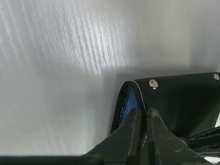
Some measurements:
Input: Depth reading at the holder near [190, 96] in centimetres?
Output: 18.3 centimeters
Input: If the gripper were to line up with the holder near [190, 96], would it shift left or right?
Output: right
